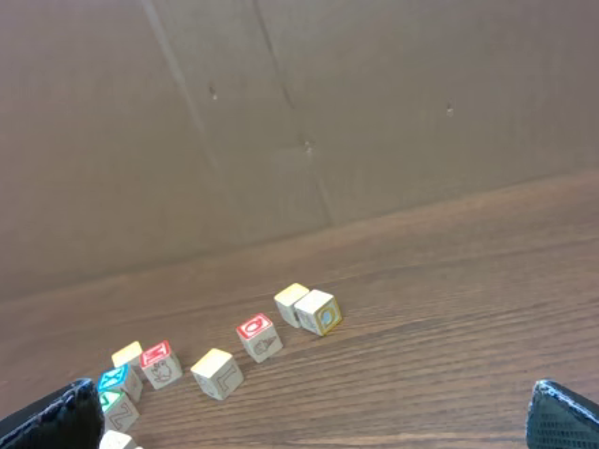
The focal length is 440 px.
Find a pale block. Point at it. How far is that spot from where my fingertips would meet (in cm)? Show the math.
Where the fingertips would meet: at (311, 405), depth ≈ 9.5 cm
Pale block: at (217, 373), depth ≈ 38.9 cm
Ahead = object depth - fingertip depth = 38.9 - 9.5 = 29.4 cm
Right of the fingertips ≈ -8.3 cm
Down from the fingertips ≈ 8.0 cm
Distance = √(ahead² + right² + down²) = √(29.4² + (-8.3)² + 8.0²) = 31.6 cm
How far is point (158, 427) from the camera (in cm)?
39.3
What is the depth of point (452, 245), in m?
0.497
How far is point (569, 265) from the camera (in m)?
0.398
